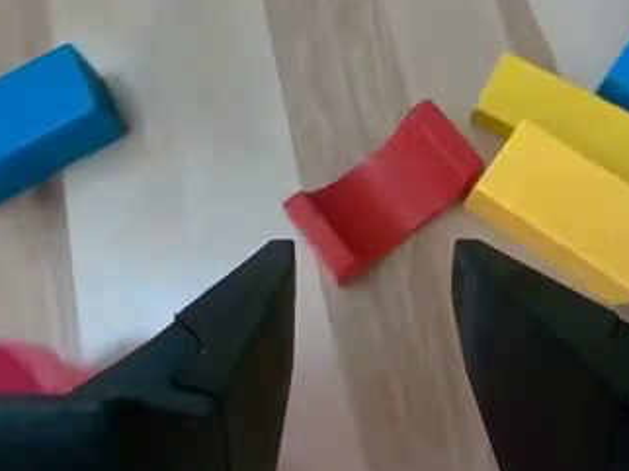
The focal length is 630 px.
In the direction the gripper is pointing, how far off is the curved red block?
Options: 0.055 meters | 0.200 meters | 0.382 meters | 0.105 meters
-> 0.105 meters
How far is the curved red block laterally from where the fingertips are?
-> right by 0.015 meters
